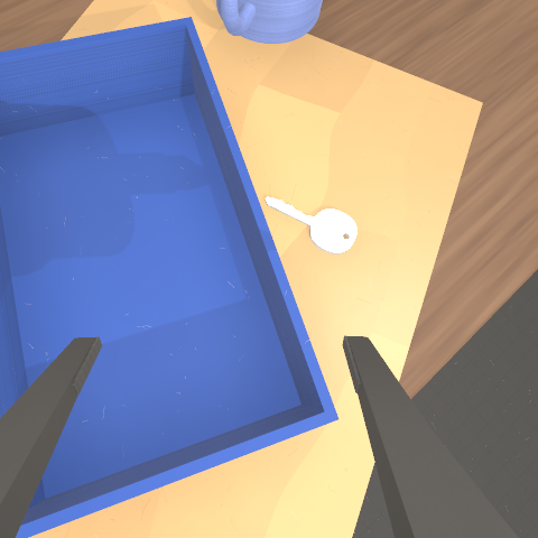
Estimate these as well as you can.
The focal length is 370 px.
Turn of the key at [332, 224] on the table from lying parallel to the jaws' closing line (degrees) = 27
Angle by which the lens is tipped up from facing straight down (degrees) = 18
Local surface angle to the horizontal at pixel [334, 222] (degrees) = 0
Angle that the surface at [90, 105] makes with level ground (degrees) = 90
